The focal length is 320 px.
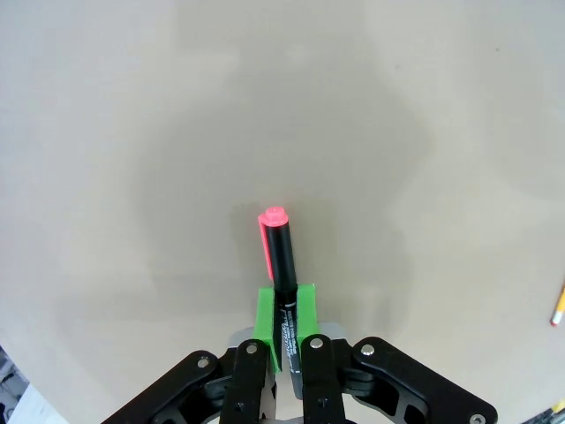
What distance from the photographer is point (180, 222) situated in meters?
0.150

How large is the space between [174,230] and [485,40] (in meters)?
0.177

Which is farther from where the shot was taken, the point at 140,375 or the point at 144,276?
the point at 140,375

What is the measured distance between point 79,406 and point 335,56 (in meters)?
0.355

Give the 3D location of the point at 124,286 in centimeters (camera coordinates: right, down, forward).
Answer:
(-9.2, 3.9, 16.6)

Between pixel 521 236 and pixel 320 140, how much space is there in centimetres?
13.6

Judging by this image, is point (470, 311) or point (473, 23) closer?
point (473, 23)

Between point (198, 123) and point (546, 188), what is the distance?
19.3 centimetres

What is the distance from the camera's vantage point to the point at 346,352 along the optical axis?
0.105m

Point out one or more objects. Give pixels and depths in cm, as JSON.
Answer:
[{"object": "pen", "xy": [280, 261], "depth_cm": 14.0}]

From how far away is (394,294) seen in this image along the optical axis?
169mm

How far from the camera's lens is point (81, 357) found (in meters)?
0.196

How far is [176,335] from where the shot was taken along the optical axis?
181 millimetres

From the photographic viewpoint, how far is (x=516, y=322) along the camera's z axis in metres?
0.187

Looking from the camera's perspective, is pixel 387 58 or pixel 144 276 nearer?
pixel 387 58

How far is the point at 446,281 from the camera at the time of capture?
0.546 ft

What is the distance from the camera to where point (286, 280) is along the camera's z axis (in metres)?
0.144

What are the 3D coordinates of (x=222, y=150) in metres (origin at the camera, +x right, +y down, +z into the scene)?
(-0.027, -0.029, 0.135)
